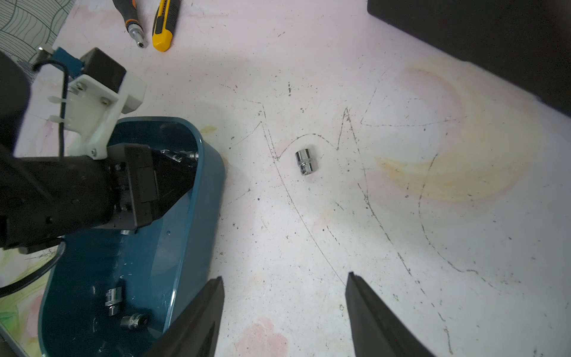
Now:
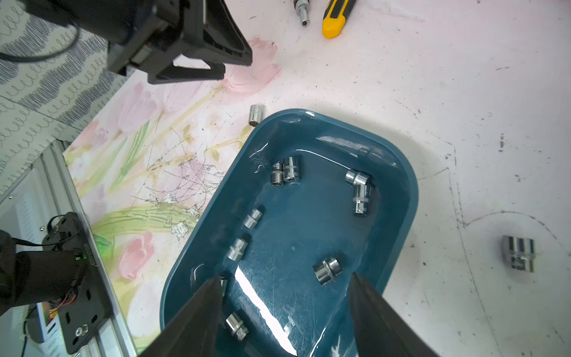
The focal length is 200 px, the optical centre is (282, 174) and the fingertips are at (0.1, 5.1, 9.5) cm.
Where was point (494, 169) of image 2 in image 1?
[288, 110]
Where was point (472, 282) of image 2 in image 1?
[288, 197]
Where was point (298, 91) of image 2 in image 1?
[149, 104]
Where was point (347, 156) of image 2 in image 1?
[181, 144]
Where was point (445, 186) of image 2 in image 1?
[261, 136]
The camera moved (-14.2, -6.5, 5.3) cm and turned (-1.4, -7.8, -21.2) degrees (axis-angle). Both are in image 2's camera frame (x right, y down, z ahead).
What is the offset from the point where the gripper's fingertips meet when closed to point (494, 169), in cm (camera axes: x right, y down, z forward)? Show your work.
Same point in image 1: (288, 110)
Lens distortion: small
Without the rotation = (288, 110) rotated by (1.4, 7.8, 21.2) degrees = (340, 115)
Shift in x = 340 - 494 = -154 px
Pixels from centre = 340 - 282 = 58 px
Depth = (focal length * move right - pixels from centre * move ahead) / shift = (200 * (-14.2) - 58 * 5.3) / (-154) = (-2840 - 307.4) / (-154) = -3147.4 / (-154) = 20.4 cm
Right of the camera = (x - centre x) * depth / focal length = (494 - 282) * 20.4 / 200 = 21.6 cm
Down from the camera = (y - centre y) * depth / focal length = (169 - 174) * 20.4 / 200 = -0.5 cm
Offset = (right, down, depth) - fingertips = (21.6, -0.5, 20.4) - (0.1, 5.1, 9.5) = (21.5, -5.6, 10.9) cm
Would closing now pinch that exact spot? no
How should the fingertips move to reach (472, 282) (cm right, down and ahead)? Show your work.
Same point in image 1: (288, 197)
Lens distortion: small
Without the rotation = (288, 197) rotated by (1.4, 7.8, 21.2) degrees = (307, 198)
Shift in x = 307 - 472 = -165 px
Pixels from centre = 307 - 282 = 25 px
Depth = (focal length * move right - pixels from centre * move ahead) / shift = (200 * (-14.2) - 25 * 5.3) / (-165) = (-2840 - 132.5) / (-165) = -2972.5 / (-165) = 18.0 cm
Right of the camera ≈ 17.1 cm
Down from the camera ≈ 9.1 cm
Offset = (right, down, depth) - fingertips = (17.1, 9.1, 18.0) - (0.1, 5.1, 9.5) = (17.0, 4.0, 8.5) cm
Would closing now pinch that exact spot? no
